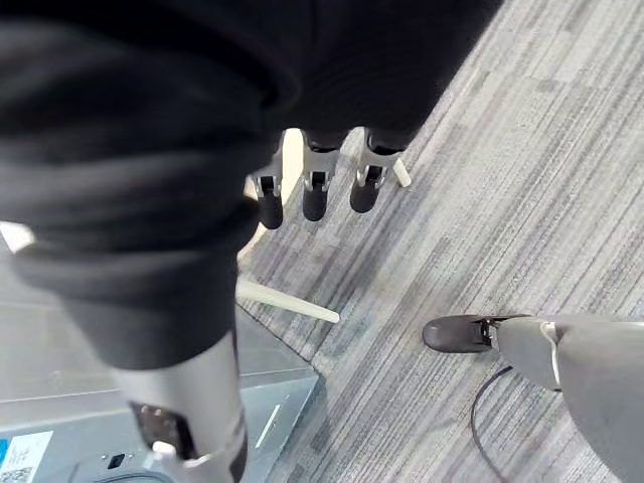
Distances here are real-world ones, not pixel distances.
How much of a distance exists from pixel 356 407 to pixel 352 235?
1.266 ft

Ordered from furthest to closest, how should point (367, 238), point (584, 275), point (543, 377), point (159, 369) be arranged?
1. point (367, 238)
2. point (584, 275)
3. point (543, 377)
4. point (159, 369)

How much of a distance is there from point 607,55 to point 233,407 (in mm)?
879

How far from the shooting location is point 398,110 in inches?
2.79

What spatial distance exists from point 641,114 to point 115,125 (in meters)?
0.824

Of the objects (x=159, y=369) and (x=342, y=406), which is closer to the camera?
(x=159, y=369)

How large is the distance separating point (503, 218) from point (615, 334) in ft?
1.505

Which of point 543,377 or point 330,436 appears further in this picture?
point 330,436

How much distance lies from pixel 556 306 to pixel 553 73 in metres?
0.467

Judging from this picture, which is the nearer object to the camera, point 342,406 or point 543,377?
point 543,377

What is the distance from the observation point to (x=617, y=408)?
6.82 inches

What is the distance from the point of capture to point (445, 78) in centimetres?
6.8

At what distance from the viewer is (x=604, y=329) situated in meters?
0.215

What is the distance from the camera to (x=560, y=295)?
54.1 cm

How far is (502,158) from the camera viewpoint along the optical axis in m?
0.626

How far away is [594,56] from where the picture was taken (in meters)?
0.587

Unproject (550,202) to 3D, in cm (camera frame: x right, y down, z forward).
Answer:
(44.7, -9.3, 57.5)

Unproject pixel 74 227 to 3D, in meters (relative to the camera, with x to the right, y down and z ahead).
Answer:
(-0.035, -0.004, 0.045)

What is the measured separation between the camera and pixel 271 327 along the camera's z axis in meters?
0.814

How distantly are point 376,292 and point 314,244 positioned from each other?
0.696ft

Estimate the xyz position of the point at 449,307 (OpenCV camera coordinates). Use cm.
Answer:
(27.3, 11.1, 61.5)

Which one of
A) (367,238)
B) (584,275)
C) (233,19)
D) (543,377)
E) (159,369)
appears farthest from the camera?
(367,238)

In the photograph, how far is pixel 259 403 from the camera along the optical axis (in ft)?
1.762
